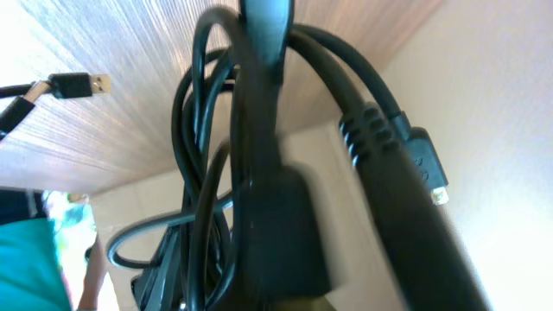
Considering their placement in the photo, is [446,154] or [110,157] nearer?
[446,154]

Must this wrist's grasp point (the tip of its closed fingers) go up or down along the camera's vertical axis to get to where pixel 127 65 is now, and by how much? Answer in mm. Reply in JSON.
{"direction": "up", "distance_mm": 135}

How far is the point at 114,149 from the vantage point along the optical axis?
52.7cm

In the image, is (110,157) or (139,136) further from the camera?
(110,157)

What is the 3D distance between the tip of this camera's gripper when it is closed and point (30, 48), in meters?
0.292

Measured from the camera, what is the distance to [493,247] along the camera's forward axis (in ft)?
1.524

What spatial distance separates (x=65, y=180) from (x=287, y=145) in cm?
58.6

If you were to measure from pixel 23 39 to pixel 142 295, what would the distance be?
23.4 cm

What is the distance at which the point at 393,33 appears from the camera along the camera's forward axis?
0.452 meters

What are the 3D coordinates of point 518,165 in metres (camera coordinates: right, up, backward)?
(0.328, -0.013, -0.377)

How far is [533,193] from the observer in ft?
1.212

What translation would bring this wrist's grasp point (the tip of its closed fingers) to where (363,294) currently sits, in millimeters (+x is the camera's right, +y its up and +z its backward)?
(263, -385, -749)

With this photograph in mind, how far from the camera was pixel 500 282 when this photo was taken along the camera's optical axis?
0.475m

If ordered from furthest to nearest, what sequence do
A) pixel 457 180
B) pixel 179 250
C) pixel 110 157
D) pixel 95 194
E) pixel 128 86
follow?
pixel 95 194, pixel 110 157, pixel 457 180, pixel 128 86, pixel 179 250

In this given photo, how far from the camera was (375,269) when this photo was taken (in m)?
0.859

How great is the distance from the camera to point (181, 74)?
36.5cm

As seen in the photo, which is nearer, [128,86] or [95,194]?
[128,86]

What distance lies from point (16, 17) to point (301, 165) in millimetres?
752

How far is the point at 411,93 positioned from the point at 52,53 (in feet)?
1.781

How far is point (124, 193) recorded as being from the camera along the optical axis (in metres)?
0.840

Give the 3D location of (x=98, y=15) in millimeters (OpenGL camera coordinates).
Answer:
(-151, 119, -234)

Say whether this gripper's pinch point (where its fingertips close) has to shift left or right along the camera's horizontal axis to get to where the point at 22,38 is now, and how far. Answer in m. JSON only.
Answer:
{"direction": "left", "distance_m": 0.212}

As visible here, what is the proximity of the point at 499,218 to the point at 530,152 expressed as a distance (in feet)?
0.429

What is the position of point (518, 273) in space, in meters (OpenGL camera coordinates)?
(0.379, -0.184, -0.435)

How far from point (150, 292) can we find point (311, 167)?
0.723 metres

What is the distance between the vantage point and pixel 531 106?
336 millimetres

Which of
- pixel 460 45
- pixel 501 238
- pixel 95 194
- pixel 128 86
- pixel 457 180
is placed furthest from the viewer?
pixel 95 194
